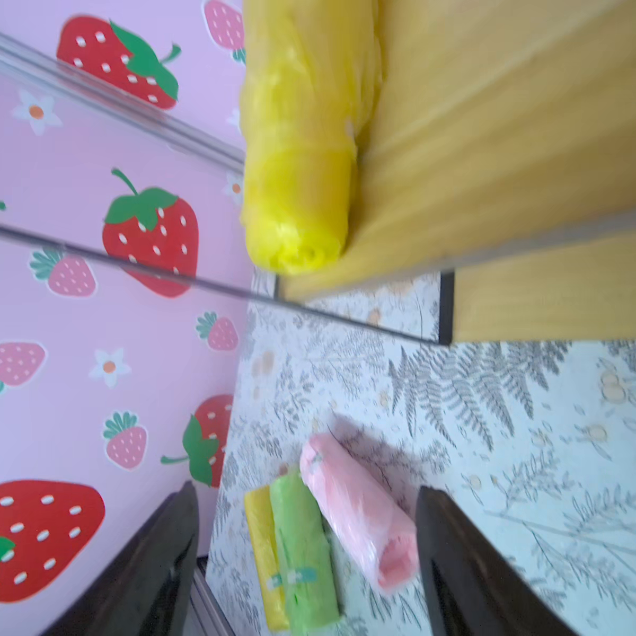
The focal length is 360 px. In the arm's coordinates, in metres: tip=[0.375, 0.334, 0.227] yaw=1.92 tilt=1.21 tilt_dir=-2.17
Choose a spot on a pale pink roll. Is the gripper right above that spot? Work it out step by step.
Pale pink roll: at (374, 531)
Where the gripper would land: (620, 495)
Error right in the image ≈ -0.141 m
Error up in the image ≈ -0.027 m
Image right, in the arm's axes = (cos(yaw), sin(yaw)) = (cos(1.92), sin(1.92)) = (-0.342, 0.940)
Image up, in the arm's axes = (-sin(yaw), cos(yaw)) = (-0.940, -0.342)
Move = error right × image right + error up × image up = -0.141 × (-0.342, 0.940) + (-0.027) × (-0.940, -0.342) = (0.074, -0.123) m
Target = tip + move = (0.375, 0.334) + (0.074, -0.123) = (0.449, 0.211) m
Length of the move = √(0.074² + (-0.123)²) = 0.144 m
Lined up (within 0.02 m)? 0.144 ≥ 0.02, so no
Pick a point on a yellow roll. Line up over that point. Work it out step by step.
Yellow roll: at (311, 85)
Where the gripper would land: (620, 495)
Error right in the image ≈ 0.013 m, ignoring height (the point only appears left of the landing spot because of the viewpoint)
Error up in the image ≈ 0.137 m
Image right, in the arm's axes = (cos(yaw), sin(yaw)) = (cos(1.92), sin(1.92)) = (-0.342, 0.940)
Image up, in the arm's axes = (-sin(yaw), cos(yaw)) = (-0.940, -0.342)
Move = error right × image right + error up × image up = 0.013 × (-0.342, 0.940) + 0.137 × (-0.940, -0.342) = (-0.133, -0.035) m
Target = tip + move = (0.375, 0.334) + (-0.133, -0.035) = (0.242, 0.299) m
Length of the move = √((-0.133)² + (-0.035)²) = 0.138 m
Lined up already (within 0.02 m)? 0.138 ≥ 0.02, so no
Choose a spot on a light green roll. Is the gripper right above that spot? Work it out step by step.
Light green roll: at (304, 548)
Where the gripper would land: (620, 495)
Error right in the image ≈ -0.262 m
Error up in the image ≈ -0.055 m
Image right, in the arm's axes = (cos(yaw), sin(yaw)) = (cos(1.92), sin(1.92)) = (-0.342, 0.940)
Image up, in the arm's axes = (-sin(yaw), cos(yaw)) = (-0.940, -0.342)
Move = error right × image right + error up × image up = -0.262 × (-0.342, 0.940) + (-0.055) × (-0.940, -0.342) = (0.141, -0.227) m
Target = tip + move = (0.375, 0.334) + (0.141, -0.227) = (0.516, 0.107) m
Length of the move = √(0.141² + (-0.227)²) = 0.267 m
Lined up (within 0.02 m)? 0.267 ≥ 0.02, so no
